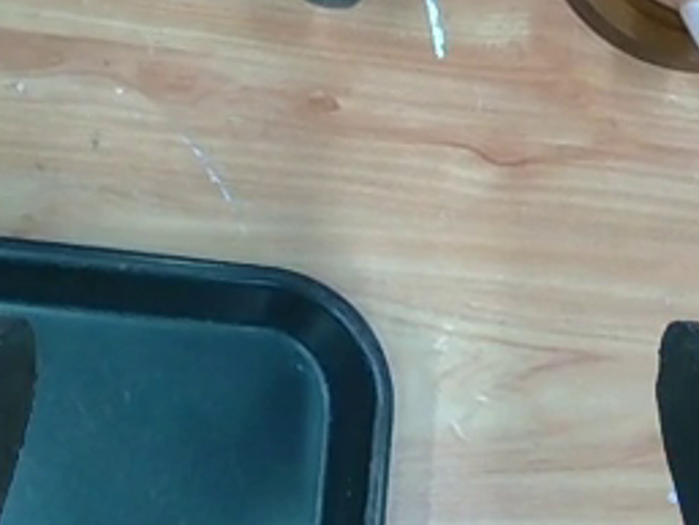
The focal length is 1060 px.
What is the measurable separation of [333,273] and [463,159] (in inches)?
2.23

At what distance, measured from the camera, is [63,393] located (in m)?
0.31

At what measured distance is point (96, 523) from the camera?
0.31 meters

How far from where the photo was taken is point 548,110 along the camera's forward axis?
13.63 inches

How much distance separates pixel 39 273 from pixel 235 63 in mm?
89

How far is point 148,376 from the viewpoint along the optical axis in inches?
12.37

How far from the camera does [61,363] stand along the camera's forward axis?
1.022 feet

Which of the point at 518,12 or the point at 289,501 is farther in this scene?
the point at 518,12

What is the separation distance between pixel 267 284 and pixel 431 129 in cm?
7.9

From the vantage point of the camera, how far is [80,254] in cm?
29.5

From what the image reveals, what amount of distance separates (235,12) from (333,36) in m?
0.03

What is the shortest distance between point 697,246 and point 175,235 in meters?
0.17

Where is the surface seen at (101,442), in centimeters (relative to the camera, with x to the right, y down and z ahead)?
(-7.1, 5.1, 31.0)

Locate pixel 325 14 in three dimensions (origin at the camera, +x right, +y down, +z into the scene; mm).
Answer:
(-8, -80, 340)

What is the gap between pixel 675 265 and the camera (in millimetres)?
345

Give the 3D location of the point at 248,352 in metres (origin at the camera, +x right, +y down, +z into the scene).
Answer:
(-0.030, 0.026, 0.319)

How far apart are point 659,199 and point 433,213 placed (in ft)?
0.25

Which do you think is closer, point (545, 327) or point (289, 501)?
point (289, 501)

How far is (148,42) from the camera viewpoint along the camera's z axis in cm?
33.0

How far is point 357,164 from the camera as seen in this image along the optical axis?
334 mm
